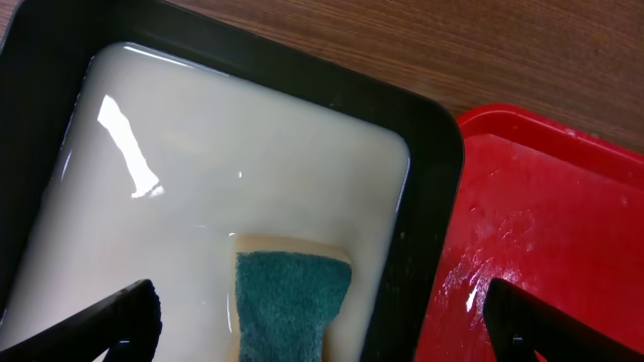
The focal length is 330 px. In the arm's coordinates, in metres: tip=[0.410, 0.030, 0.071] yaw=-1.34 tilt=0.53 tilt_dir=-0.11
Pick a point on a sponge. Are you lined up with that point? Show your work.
Sponge: at (292, 270)
Spot straight below the gripper: (298, 262)
Error right in the image ~ -0.003 m
Error up in the image ~ -0.003 m
Image right, in the arm's axes = (cos(yaw), sin(yaw)) = (cos(-1.34), sin(-1.34)) = (0.229, -0.973)
Image up, in the arm's axes = (-sin(yaw), cos(yaw)) = (0.973, 0.229)
Move = error right * image right + error up * image up = -0.003 * (0.229, -0.973) + (-0.003) * (0.973, 0.229) = (-0.004, 0.002) m
New position = tip + move = (0.410, 0.030) + (-0.004, 0.002) = (0.406, 0.032) m
Length of the move = sqrt((-0.004)**2 + 0.002**2) = 0.004 m
Lined up (within 0.02 m)? 0.004 < 0.02, so yes
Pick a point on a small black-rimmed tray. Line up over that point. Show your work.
Small black-rimmed tray: at (63, 29)
Spot straight below the gripper: (298, 262)
Error right in the image ~ -0.099 m
Error up in the image ~ 0.096 m
Image right, in the arm's axes = (cos(yaw), sin(yaw)) = (cos(-1.34), sin(-1.34)) = (0.229, -0.973)
Image up, in the arm's axes = (-sin(yaw), cos(yaw)) = (0.973, 0.229)
Move = error right * image right + error up * image up = -0.099 * (0.229, -0.973) + 0.096 * (0.973, 0.229) = (0.071, 0.118) m
New position = tip + move = (0.410, 0.030) + (0.071, 0.118) = (0.481, 0.148) m
Length of the move = sqrt(0.071**2 + 0.118**2) = 0.138 m
Lined up to begin with (within 0.02 m)? 0.138 >= 0.02, so no
